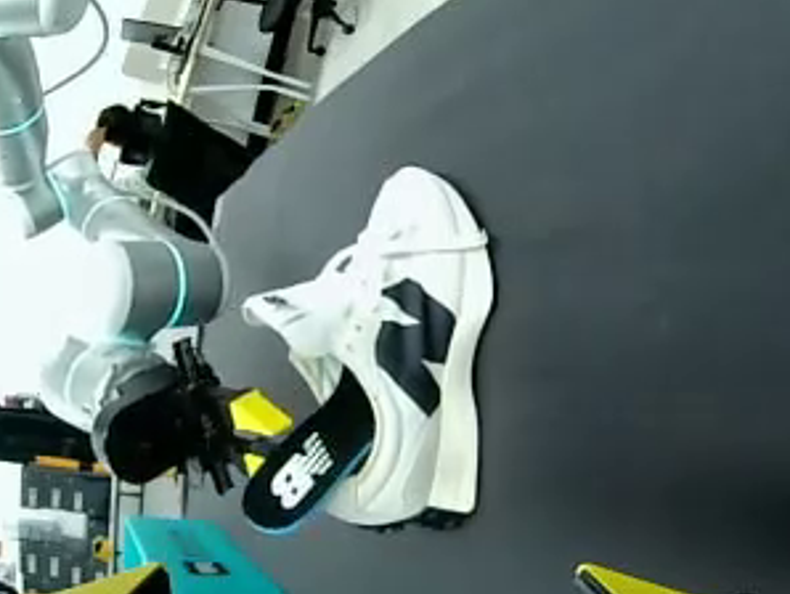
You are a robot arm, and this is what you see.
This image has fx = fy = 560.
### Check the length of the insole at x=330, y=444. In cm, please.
approximately 11.6 centimetres

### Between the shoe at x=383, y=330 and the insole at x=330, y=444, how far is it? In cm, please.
approximately 8.6 centimetres

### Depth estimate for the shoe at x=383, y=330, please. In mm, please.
approximately 382 millimetres

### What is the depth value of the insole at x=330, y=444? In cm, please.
approximately 37.9 centimetres

